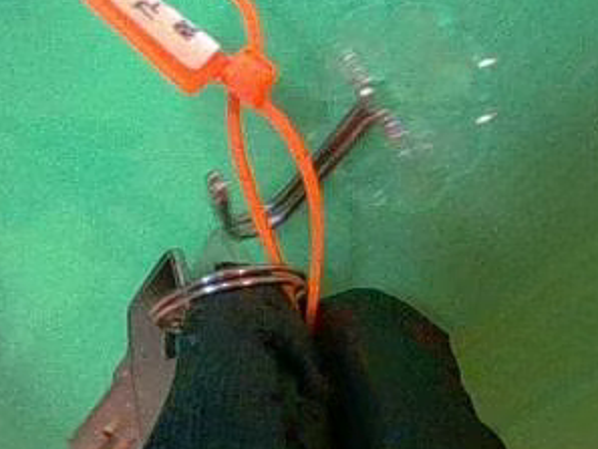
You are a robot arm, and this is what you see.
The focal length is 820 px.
- what depth is the small orange tag at pixel column 150, row 31 at
Give it in m. Number only.
= 0.104
- At what distance from the camera does point column 45, row 371 appear? Give it in m. Number only.
= 0.168
